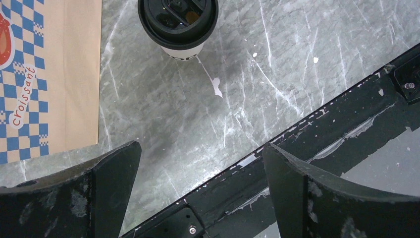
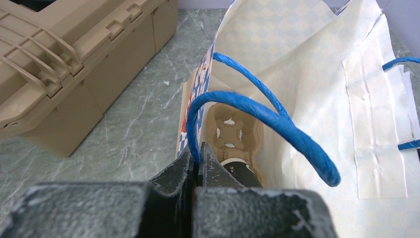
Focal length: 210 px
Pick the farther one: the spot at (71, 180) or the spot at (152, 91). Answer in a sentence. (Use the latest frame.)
The spot at (152, 91) sits farther back.
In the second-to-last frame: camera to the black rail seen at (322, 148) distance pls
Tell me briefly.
Looks like 36.1 cm.
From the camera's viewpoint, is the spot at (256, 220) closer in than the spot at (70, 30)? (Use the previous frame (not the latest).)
No.
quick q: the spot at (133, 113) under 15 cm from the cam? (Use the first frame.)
No.
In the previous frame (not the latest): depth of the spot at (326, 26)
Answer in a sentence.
I'd estimate 36.5 cm.
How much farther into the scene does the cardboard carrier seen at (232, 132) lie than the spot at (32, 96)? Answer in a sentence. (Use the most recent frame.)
I'd say 18.1 cm.
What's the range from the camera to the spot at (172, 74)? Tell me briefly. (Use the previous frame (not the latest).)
About 34.3 cm from the camera.
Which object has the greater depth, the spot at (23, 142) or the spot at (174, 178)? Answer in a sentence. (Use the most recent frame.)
It would be the spot at (23, 142).
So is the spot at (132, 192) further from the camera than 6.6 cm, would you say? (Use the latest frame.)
No.
